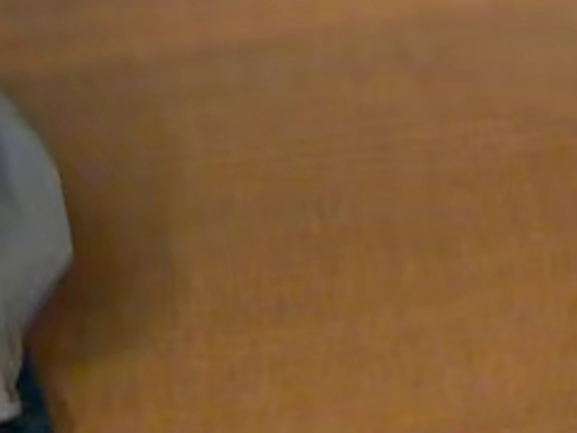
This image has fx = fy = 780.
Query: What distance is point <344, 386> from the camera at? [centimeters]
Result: Approximately 34.3cm.
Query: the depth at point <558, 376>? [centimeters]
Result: The camera is 32.2cm from point <558, 376>.
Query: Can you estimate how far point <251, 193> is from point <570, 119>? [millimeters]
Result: Just about 166mm.
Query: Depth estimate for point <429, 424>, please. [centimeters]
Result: Estimated at 32.6cm.
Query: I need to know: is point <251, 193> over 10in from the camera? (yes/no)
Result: yes
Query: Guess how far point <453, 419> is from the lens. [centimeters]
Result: 32.4cm, roughly.
